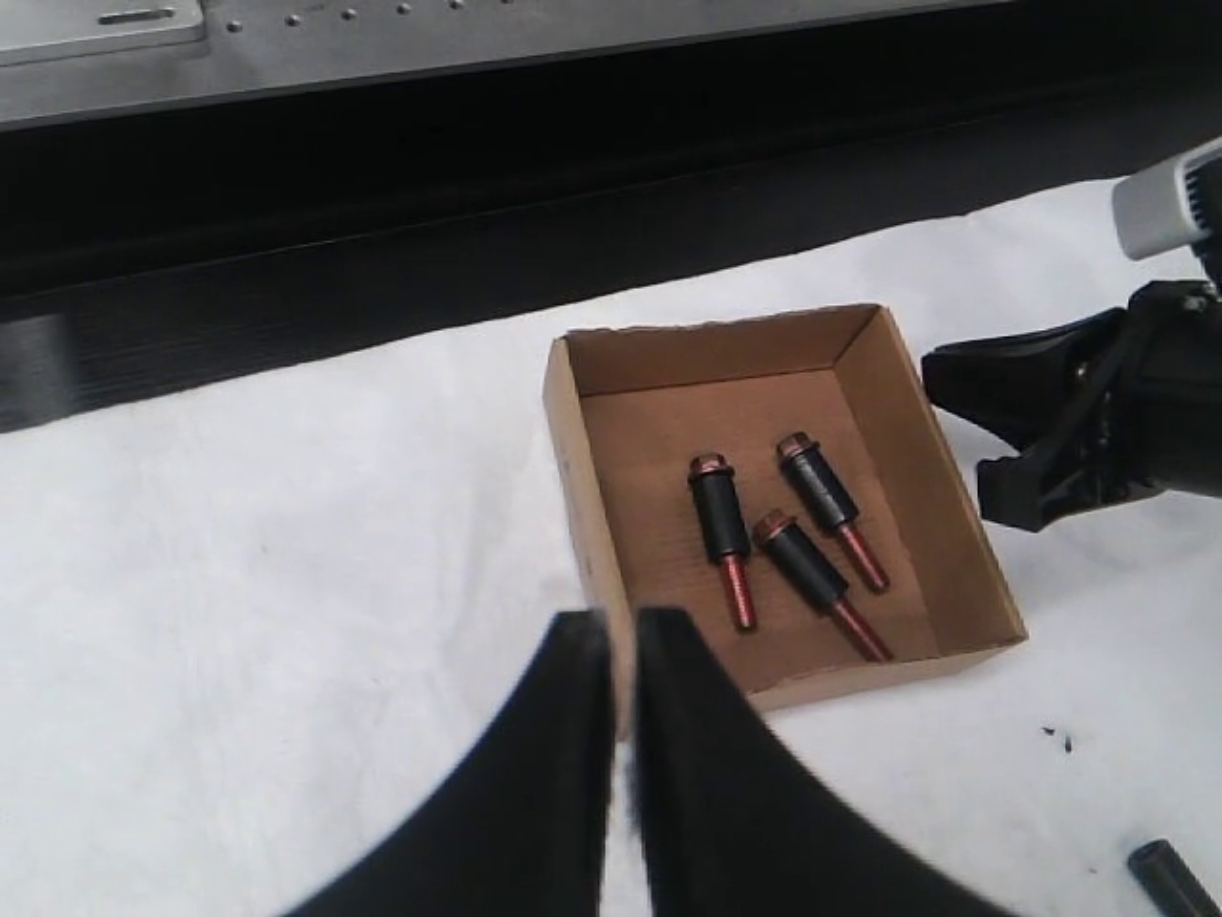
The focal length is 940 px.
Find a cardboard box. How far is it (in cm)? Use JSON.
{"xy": [642, 400], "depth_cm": 42.3}
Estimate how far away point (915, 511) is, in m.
0.396
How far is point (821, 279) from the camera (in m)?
0.476
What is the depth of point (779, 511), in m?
0.398
